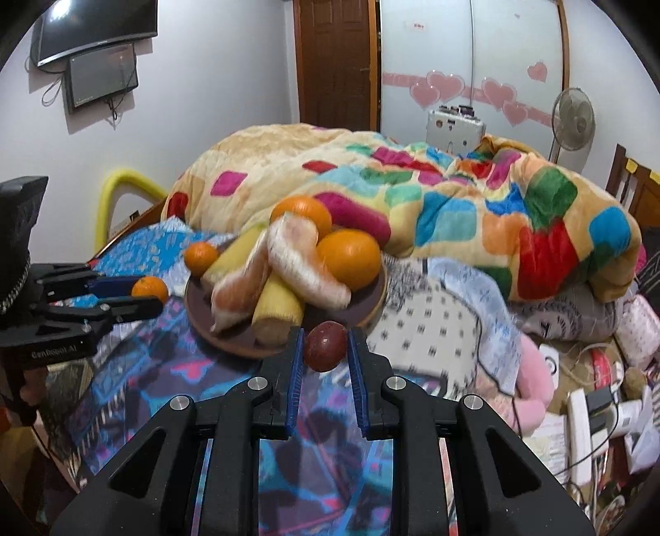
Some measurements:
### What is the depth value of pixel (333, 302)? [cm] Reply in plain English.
Pixel (333, 302) is at a depth of 17.6 cm.

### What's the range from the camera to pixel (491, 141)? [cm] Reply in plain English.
The distance between the lens and pixel (491, 141) is 68.9 cm.

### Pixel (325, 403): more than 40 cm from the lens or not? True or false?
false

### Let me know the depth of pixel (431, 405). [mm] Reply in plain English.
Relative to the camera, pixel (431, 405) sits at a depth of 65 mm.

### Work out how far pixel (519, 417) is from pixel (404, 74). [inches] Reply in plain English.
Pixel (519, 417) and pixel (404, 74) sit about 79.3 in from each other.

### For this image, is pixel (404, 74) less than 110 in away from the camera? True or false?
true

